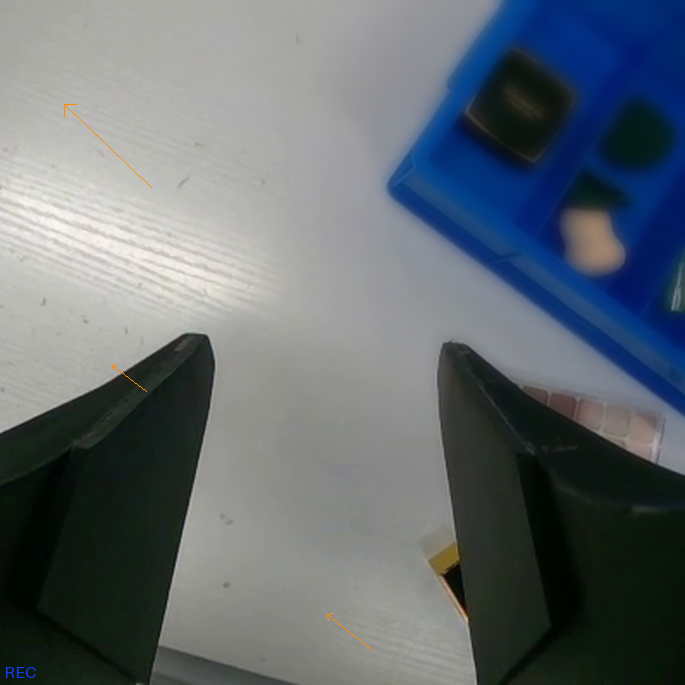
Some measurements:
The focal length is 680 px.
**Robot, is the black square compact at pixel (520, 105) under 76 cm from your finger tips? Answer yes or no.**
yes

